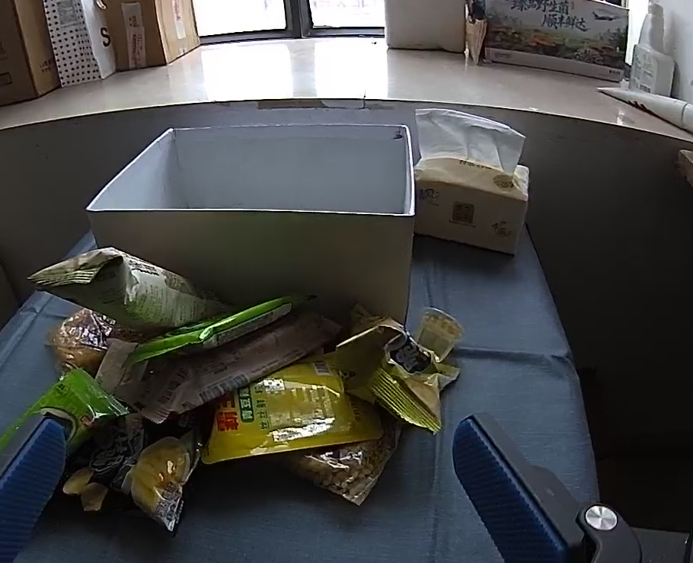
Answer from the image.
> Is the yellow bag at 286,406 less than 400 millimetres away from where the picture was taken?
A. No B. Yes
B.
> What's the z-distance of the tissue box at 472,206 from the camera?
A. 502 millimetres B. 780 millimetres C. 323 millimetres D. 1213 millimetres
A.
> In this picture, how far from the camera is the spot at 115,476?
A. 272 millimetres B. 157 millimetres
A.
> How far is the spot at 39,243 from where the picture was taken?
A. 382 millimetres B. 190 millimetres C. 94 millimetres D. 768 millimetres
D.
> How much more distant from the viewpoint is the spot at 482,250 than the spot at 362,336?
A. 336 millimetres B. 524 millimetres C. 216 millimetres
C.
